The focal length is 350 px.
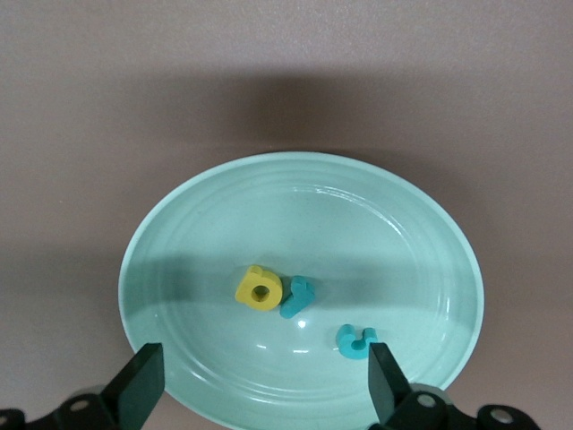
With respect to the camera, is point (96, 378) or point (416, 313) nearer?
point (416, 313)

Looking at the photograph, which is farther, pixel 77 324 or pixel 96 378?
pixel 96 378

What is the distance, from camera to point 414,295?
20.3 centimetres

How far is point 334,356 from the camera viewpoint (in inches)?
8.93

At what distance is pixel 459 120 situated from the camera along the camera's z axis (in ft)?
0.54

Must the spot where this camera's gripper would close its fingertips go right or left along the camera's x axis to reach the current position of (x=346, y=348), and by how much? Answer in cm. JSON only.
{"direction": "right", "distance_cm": 4.7}

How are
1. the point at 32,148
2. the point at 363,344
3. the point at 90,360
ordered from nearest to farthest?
1. the point at 32,148
2. the point at 363,344
3. the point at 90,360

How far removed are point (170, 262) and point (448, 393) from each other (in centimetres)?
20.9

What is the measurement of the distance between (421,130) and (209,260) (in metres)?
0.13

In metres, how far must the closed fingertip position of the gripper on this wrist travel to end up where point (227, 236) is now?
0.07

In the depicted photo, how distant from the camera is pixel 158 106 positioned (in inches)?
6.67

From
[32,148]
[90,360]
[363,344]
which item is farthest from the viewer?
[90,360]

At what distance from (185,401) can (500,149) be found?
0.767ft

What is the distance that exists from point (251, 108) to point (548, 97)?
0.14 m

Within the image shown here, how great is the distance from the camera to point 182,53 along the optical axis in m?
0.16

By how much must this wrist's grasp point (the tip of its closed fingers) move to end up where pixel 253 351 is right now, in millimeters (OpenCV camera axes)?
(-13, 25, 64)

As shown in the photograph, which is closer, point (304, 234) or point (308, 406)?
point (304, 234)

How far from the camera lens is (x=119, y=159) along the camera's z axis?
18.1 centimetres

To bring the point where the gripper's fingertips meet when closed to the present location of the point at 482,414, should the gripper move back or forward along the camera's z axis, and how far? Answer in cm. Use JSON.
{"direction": "back", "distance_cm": 6.7}

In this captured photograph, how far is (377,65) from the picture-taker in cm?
15.8

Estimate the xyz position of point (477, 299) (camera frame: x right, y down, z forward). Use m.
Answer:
(0.099, 0.042, 0.180)

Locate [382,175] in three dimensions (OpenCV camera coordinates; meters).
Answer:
(0.042, -0.020, 0.157)

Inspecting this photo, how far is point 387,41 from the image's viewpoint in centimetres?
15.3

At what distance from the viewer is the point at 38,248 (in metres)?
0.21

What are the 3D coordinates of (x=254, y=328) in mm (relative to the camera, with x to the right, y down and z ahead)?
(-22, 70, 221)

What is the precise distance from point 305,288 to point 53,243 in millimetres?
152

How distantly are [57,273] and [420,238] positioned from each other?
218mm
